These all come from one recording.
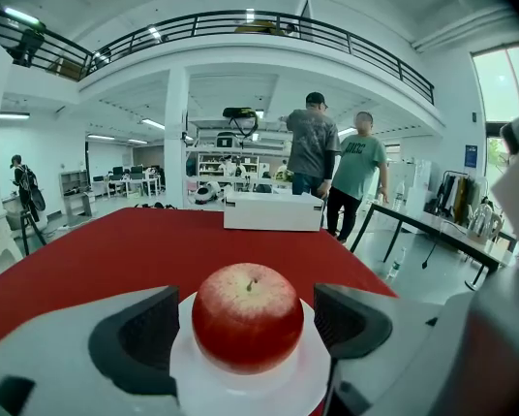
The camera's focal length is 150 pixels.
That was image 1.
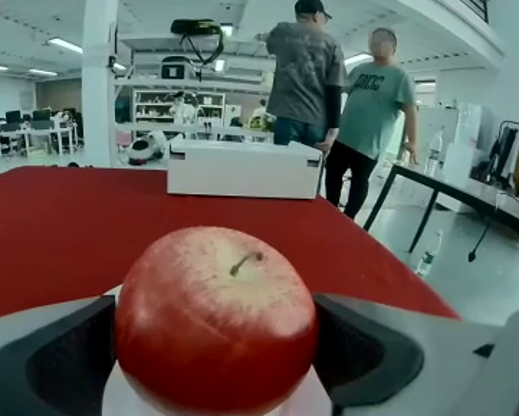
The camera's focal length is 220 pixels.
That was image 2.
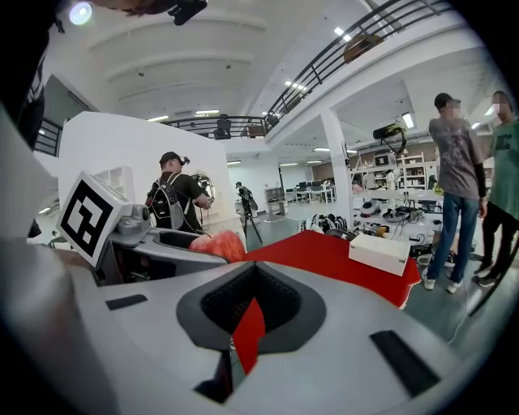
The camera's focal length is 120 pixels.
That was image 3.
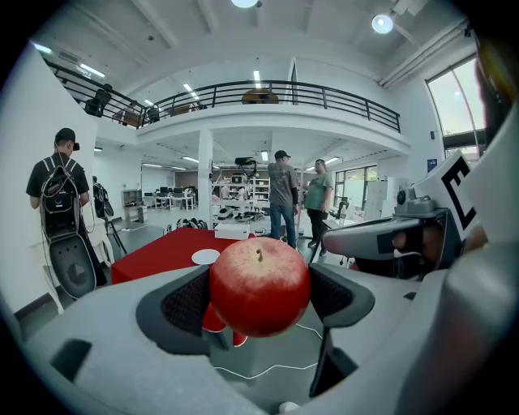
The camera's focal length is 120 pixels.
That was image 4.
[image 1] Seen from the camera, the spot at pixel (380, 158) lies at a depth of 1.25 meters.
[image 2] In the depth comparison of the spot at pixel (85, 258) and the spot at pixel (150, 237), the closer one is the spot at pixel (85, 258).
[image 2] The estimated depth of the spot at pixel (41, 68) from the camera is 3.08 meters.
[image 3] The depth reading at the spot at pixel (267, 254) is 0.67 meters.
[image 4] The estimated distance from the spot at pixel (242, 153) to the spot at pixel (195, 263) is 5.28 meters.
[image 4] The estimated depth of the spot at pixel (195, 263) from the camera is 0.56 meters.
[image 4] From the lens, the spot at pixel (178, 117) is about 2.19 meters away.
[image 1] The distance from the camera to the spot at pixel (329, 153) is 1.23 meters.
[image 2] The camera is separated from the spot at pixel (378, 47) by 1.32 meters.
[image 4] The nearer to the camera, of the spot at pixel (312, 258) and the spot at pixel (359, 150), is the spot at pixel (312, 258).
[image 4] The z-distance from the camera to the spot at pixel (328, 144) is 3.41 meters.
